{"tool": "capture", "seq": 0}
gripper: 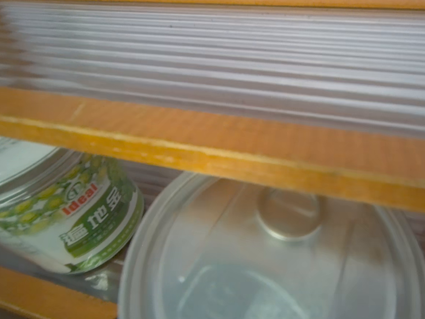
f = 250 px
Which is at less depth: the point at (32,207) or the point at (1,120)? The point at (1,120)
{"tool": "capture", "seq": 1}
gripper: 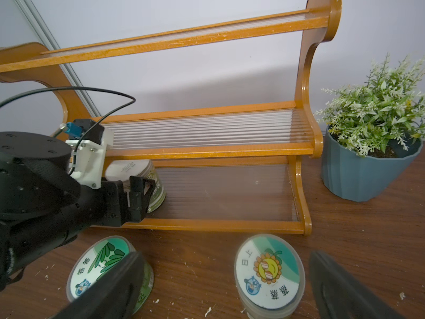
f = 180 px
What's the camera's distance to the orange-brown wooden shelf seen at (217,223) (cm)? 34 cm
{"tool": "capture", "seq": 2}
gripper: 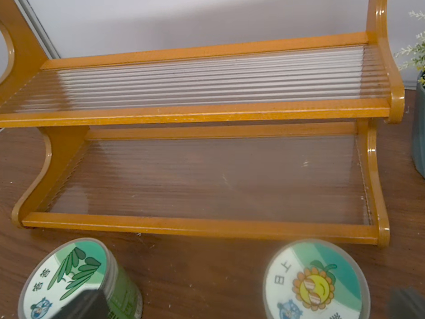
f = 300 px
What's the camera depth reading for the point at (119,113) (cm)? 34 cm
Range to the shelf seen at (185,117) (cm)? 31 cm
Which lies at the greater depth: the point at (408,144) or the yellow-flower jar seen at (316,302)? The point at (408,144)
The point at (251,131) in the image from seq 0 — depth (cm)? 7 cm
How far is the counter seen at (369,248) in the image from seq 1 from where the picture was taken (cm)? 29 cm
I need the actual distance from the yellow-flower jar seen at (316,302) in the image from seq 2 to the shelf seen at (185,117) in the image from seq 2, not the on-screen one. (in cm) 19 cm
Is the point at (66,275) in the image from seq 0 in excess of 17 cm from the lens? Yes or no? Yes
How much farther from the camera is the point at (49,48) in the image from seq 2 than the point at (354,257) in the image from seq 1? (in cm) 50 cm
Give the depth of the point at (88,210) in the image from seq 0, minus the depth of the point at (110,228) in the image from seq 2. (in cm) -24 cm
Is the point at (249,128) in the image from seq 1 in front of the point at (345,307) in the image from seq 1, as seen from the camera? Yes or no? No
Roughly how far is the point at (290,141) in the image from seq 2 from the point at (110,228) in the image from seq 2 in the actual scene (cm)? 29 cm
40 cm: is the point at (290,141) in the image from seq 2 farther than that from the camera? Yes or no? Yes
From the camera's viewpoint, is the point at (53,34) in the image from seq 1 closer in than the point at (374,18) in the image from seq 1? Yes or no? No
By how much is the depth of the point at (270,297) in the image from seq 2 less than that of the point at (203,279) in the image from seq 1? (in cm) 4 cm
